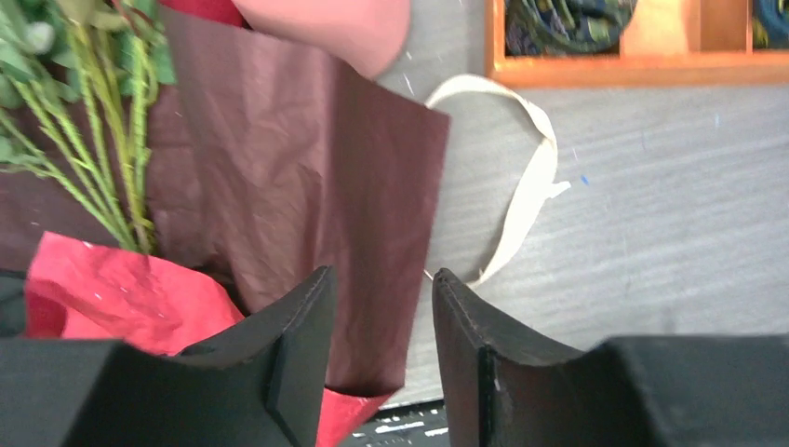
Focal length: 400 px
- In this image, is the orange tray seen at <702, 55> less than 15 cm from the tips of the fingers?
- no
